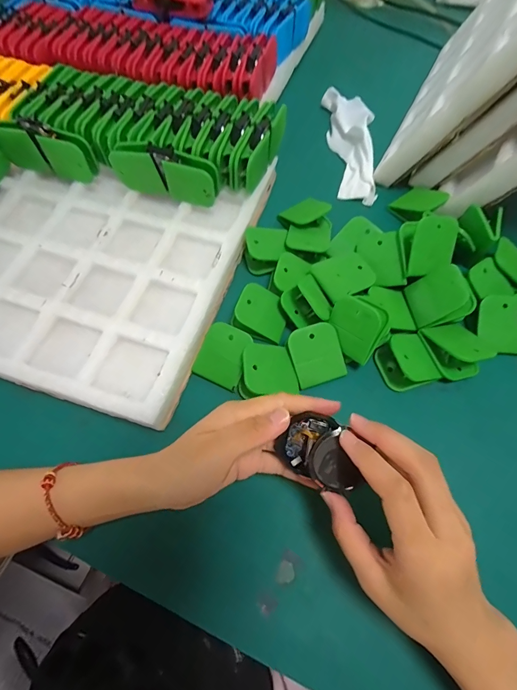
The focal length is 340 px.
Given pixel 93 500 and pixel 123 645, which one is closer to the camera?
pixel 93 500

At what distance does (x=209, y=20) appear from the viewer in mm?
467

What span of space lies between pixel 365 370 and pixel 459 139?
26.6cm

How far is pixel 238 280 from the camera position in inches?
14.73

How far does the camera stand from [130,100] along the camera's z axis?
0.391m

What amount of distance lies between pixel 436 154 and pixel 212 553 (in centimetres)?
45.5

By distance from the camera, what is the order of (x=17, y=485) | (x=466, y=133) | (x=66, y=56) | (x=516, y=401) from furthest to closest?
(x=66, y=56) → (x=466, y=133) → (x=516, y=401) → (x=17, y=485)

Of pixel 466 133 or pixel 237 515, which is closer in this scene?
pixel 237 515

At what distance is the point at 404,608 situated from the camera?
0.636 feet

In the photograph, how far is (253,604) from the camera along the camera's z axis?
0.252 metres

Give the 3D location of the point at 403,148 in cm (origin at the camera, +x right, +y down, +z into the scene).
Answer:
(16.9, -22.8, 39.2)

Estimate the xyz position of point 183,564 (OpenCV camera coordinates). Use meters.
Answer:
(-0.057, 0.168, 0.259)

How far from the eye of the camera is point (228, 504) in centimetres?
27.7

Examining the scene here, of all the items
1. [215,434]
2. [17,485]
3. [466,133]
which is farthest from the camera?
[466,133]

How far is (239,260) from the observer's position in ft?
1.241

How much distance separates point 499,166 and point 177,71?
390 millimetres

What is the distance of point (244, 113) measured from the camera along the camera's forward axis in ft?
1.236

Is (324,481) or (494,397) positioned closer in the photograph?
(324,481)

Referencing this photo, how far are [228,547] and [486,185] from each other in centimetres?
41.9

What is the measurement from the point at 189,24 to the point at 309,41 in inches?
8.12

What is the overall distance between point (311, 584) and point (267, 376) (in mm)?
162

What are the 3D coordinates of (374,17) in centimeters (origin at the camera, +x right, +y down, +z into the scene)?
(21.1, -59.5, 61.5)

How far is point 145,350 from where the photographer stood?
33.7 cm
